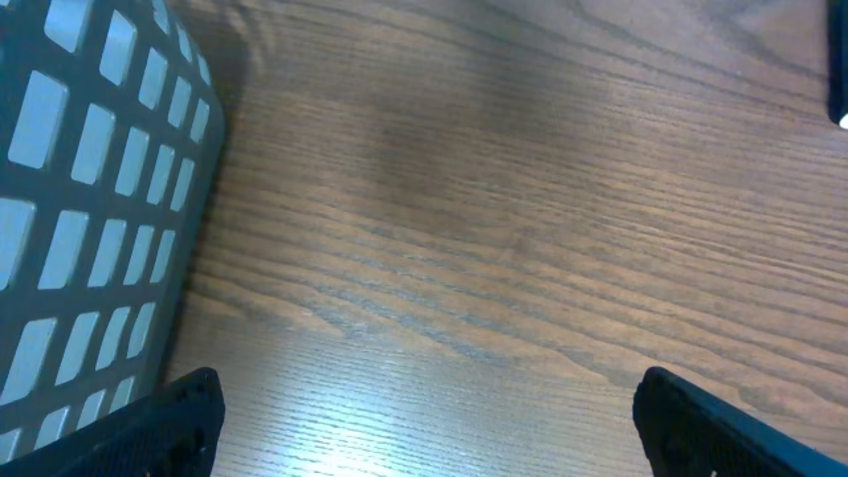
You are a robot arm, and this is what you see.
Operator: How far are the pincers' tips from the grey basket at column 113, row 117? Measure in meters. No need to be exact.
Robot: 0.14
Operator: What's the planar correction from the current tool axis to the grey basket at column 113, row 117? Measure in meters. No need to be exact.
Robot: left 0.11, then up 0.05
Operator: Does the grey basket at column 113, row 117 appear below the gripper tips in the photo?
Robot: no
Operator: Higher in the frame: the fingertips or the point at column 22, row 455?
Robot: the fingertips
